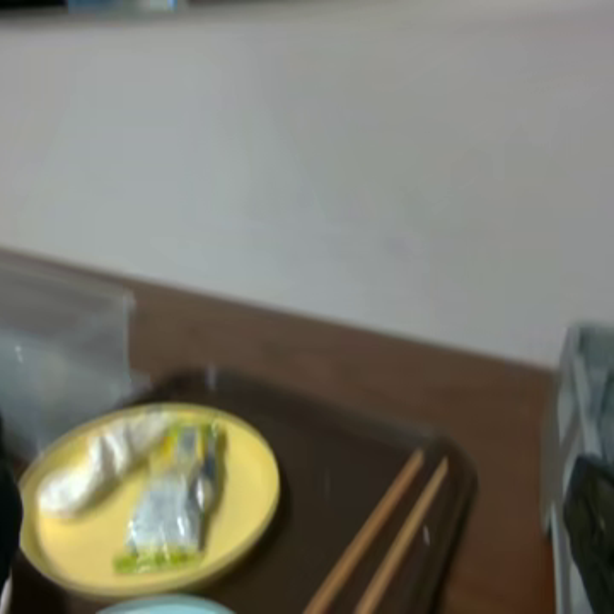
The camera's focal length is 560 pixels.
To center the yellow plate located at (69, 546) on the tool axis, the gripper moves 0.142m to the left and 0.227m down.
